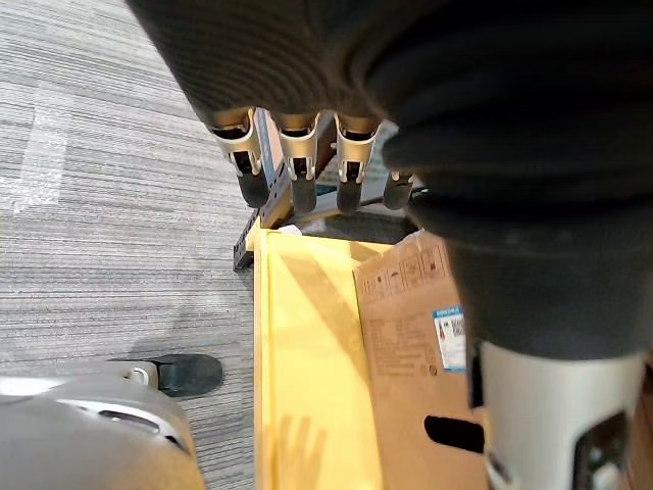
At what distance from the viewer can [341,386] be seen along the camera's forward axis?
1.231ft

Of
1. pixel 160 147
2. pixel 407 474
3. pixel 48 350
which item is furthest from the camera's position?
pixel 160 147

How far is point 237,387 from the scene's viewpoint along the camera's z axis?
53.4 centimetres

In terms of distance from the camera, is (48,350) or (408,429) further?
(48,350)

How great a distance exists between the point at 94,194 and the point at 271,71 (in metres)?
0.616

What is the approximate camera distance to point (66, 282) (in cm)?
48.4

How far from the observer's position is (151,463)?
13.3cm

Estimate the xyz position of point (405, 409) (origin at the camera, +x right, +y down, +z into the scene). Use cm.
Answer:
(7.9, 17.2, 34.1)

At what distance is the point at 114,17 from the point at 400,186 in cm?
84.3

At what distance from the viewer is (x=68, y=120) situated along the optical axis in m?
0.546

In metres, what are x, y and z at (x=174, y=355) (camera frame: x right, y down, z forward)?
(-0.263, 0.165, 0.505)

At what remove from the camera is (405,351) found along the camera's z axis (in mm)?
341

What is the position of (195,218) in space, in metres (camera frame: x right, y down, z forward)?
(-0.267, -0.070, 0.588)

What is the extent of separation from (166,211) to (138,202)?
0.049m

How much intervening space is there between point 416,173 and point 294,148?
0.105m

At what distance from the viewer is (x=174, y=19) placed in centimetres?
5.9

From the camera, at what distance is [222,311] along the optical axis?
22.04 inches

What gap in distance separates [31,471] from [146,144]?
24.61 inches

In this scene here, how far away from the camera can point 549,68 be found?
0.138 feet

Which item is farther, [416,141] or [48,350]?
[48,350]

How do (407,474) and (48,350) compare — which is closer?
(407,474)

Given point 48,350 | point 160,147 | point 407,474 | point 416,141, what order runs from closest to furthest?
point 416,141
point 407,474
point 48,350
point 160,147

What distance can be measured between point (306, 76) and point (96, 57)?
2.565 feet
